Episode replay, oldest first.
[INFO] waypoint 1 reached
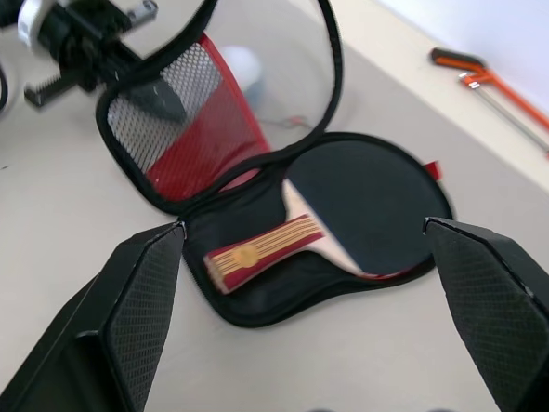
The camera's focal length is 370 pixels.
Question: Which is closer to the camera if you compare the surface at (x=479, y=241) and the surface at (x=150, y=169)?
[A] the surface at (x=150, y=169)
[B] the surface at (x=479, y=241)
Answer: B

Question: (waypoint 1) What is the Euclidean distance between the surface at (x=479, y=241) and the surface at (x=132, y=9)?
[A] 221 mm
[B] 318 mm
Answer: B

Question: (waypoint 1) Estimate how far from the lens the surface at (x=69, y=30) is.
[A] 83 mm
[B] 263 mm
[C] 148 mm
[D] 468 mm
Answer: B

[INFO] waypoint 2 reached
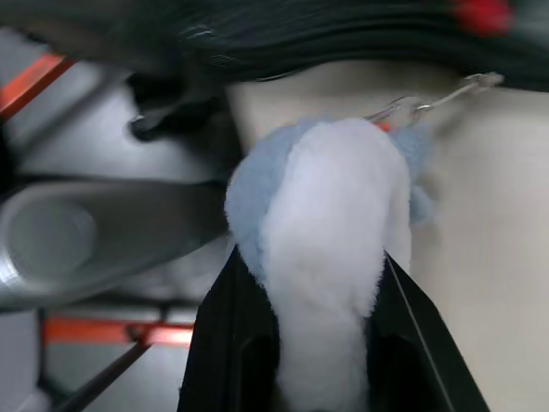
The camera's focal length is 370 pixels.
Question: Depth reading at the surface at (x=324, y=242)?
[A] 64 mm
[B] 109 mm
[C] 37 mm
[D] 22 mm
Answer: A

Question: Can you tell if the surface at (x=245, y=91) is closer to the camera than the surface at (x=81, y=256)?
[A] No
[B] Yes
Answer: B

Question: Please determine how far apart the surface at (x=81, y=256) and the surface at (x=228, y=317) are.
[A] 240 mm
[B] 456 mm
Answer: A

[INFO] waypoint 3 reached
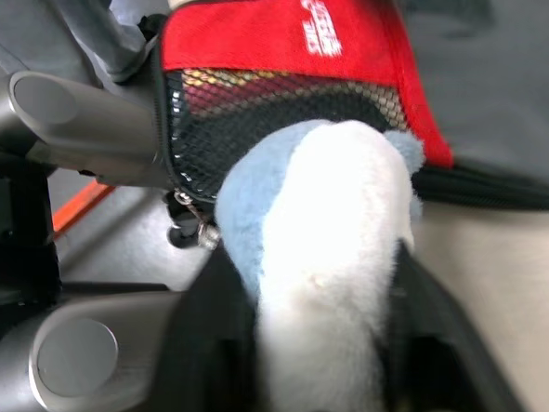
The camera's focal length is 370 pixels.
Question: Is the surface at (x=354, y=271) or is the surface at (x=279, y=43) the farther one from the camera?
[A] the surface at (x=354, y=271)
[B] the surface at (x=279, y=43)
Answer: B

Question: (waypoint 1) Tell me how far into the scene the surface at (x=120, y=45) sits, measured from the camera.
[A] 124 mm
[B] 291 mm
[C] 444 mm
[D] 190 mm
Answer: B

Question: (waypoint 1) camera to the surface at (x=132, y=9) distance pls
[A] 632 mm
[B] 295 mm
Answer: B

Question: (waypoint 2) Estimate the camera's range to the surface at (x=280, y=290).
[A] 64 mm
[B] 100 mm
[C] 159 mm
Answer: A

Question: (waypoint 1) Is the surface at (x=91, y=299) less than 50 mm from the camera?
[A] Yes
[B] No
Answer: B

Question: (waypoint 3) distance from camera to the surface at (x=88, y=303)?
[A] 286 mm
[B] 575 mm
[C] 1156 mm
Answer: A

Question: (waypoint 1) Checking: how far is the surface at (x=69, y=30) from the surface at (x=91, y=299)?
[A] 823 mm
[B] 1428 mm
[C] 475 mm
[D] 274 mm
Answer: D

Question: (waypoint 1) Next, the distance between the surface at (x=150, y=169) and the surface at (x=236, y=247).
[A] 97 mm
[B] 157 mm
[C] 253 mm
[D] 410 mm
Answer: A

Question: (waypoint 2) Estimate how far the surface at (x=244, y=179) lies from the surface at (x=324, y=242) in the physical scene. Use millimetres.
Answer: 22 mm

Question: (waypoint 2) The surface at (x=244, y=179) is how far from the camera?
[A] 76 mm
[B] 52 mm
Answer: A

